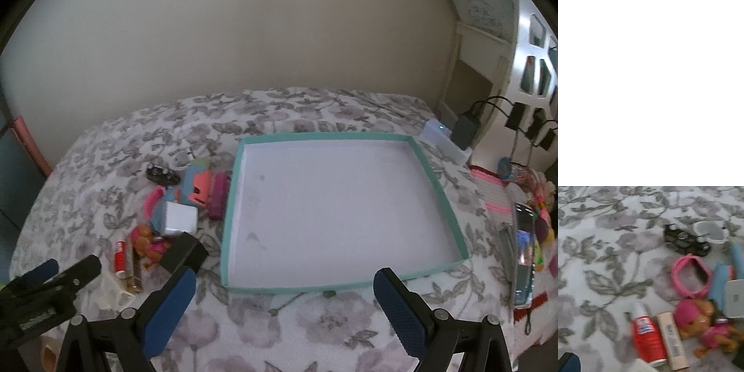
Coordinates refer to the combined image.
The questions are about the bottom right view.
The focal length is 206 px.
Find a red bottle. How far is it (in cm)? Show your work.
Pixel: (646, 337)
Edges: (632, 338), (658, 328)
Apparent size = sqrt((658 - 632)**2 + (338 - 328)**2) = 28 px
Actual size ~ 2.9 cm
Depth = focal length * actual size / apparent size = 206 * 2.9 / 28 = 21.3 cm
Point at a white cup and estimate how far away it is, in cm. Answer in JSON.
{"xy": [711, 230], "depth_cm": 30.7}
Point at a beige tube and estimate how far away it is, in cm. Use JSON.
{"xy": [674, 344], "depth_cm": 20.1}
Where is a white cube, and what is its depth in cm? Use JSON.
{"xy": [739, 302], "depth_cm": 20.8}
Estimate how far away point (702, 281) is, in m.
0.271
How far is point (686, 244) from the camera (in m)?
0.275
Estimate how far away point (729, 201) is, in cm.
38.8
